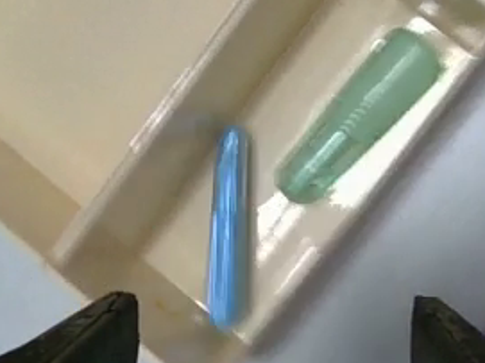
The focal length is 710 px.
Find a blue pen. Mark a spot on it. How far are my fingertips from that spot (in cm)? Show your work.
Where the fingertips would meet: pixel (270, 311), depth ≈ 14.9 cm
Blue pen: pixel (228, 269), depth ≈ 30.1 cm
Forward = object depth - fingertip depth = 30.1 - 14.9 = 15.2 cm
Right of the fingertips ≈ -2.4 cm
Down from the fingertips ≈ -0.1 cm
Distance = sqrt(forward^2 + right^2 + down^2) = sqrt(15.2^2 + (-2.4)^2 + (-0.1)^2) = 15.4 cm
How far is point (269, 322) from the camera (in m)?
0.30
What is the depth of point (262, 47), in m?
0.28
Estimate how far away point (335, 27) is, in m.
0.30
